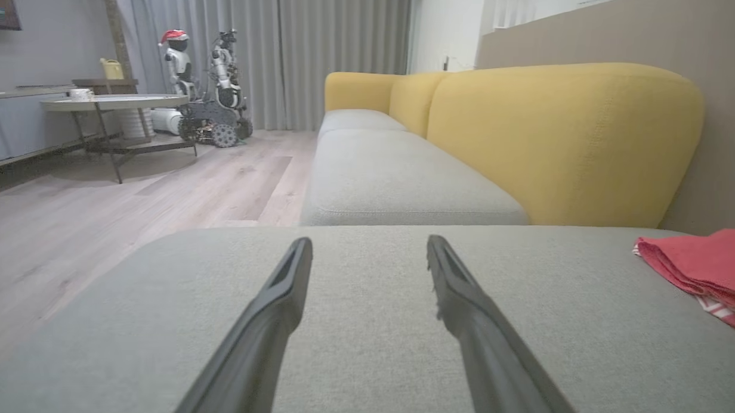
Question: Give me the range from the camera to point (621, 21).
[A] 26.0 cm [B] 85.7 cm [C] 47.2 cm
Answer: B

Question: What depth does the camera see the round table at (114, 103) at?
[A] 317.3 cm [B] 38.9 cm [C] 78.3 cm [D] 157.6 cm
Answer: D

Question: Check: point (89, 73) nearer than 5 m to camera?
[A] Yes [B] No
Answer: A

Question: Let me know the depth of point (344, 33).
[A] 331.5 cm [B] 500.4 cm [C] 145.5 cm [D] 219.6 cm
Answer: A

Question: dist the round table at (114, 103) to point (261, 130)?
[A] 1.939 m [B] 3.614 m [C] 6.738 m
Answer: A

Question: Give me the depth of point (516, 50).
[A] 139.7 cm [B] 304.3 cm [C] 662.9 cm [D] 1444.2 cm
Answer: A

